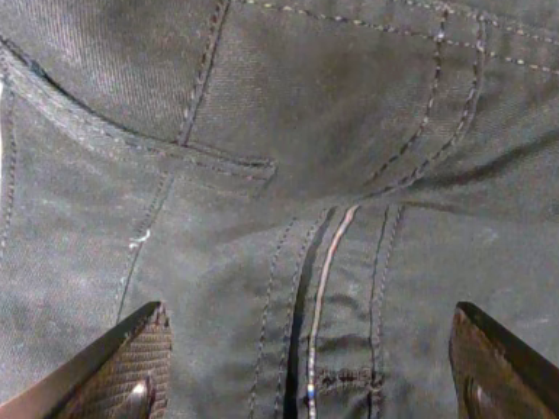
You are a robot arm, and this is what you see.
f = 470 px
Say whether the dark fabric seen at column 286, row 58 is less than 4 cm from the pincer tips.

no

